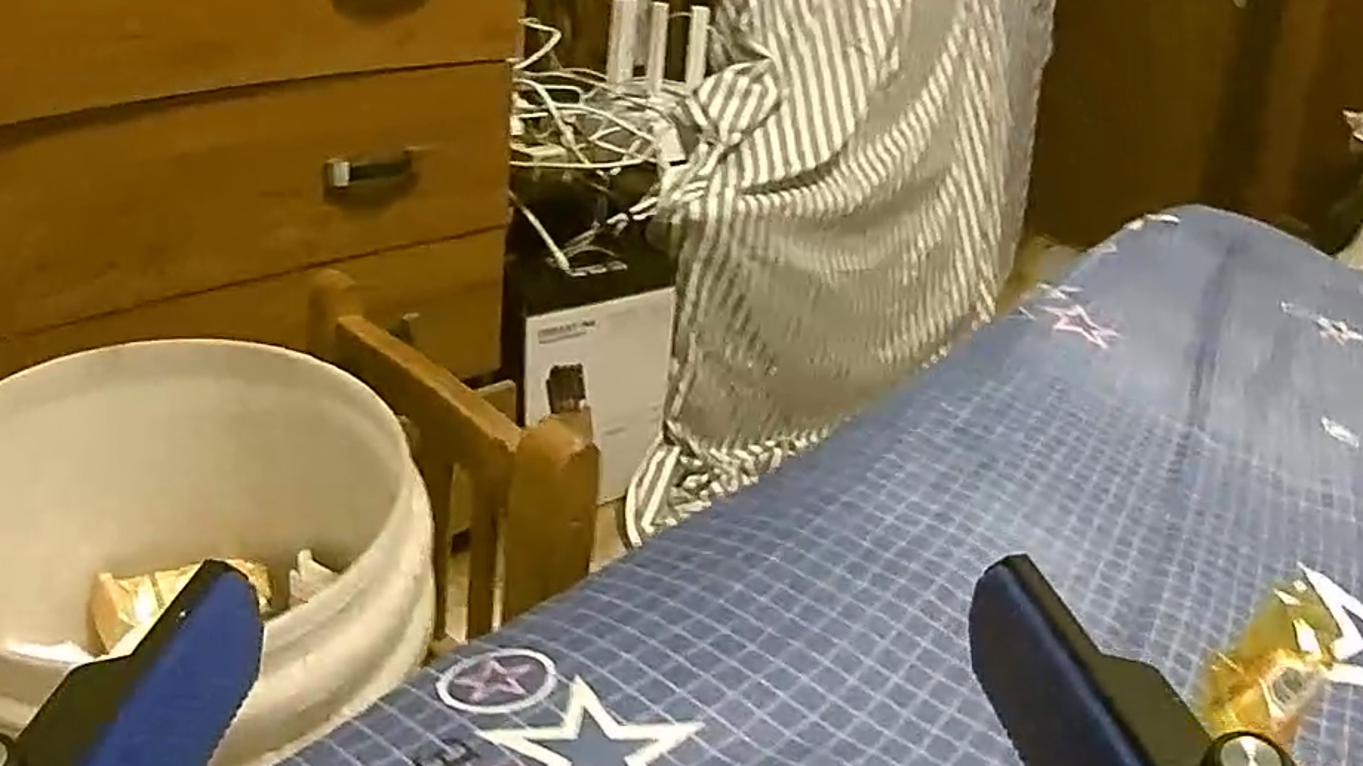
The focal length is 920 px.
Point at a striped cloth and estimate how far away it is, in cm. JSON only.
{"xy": [840, 71], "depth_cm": 130.6}
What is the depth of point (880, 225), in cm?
139.6
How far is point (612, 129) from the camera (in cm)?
123.8
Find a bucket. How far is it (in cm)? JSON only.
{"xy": [144, 397], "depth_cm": 45.1}
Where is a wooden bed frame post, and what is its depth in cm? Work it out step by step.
Position in the image: (529, 471)
Endpoints: (505, 507), (598, 513)
Apparent size = sqrt((598 - 505)^2 + (513 - 507)^2) = 93 px
Actual size: about 4.3 cm
Distance = focal length * actual size / apparent size = 920 * 4.3 / 93 = 42.5 cm
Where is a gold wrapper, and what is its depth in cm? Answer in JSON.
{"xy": [1262, 664], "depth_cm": 28.1}
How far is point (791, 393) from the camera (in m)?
1.336
